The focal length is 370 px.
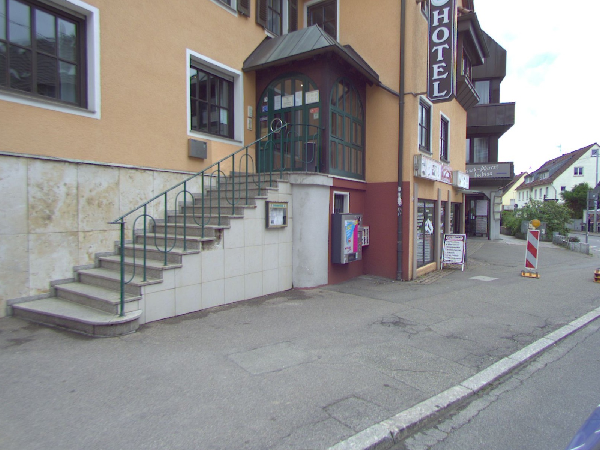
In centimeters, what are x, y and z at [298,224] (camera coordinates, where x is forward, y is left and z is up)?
(737, 3, 2)

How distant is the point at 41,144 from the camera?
17.2 feet

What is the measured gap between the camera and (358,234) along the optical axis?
329 inches

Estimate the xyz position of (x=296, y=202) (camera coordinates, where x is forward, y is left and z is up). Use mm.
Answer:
(7317, 55, 422)

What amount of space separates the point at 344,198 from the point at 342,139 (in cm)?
132

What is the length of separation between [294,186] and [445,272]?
16.8ft

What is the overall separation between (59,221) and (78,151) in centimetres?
103

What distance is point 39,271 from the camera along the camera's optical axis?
5300 millimetres

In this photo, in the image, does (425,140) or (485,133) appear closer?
(425,140)

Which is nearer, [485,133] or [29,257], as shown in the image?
[29,257]

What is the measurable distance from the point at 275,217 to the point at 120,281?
284cm

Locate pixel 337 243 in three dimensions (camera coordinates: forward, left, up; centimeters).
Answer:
(796, -81, -37)

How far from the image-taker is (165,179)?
6.85 meters

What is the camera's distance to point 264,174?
7.53m

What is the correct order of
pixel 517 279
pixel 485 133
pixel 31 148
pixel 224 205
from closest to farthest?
pixel 31 148 → pixel 224 205 → pixel 517 279 → pixel 485 133

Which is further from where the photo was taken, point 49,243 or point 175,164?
point 175,164

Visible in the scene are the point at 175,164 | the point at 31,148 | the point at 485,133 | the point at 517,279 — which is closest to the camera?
the point at 31,148

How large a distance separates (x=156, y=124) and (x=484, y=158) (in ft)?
57.9

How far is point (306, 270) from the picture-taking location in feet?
24.1

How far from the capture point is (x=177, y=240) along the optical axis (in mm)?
5798

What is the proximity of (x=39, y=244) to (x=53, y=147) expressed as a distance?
1.33 metres

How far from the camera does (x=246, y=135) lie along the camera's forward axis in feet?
27.8

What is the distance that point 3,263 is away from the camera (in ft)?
16.3
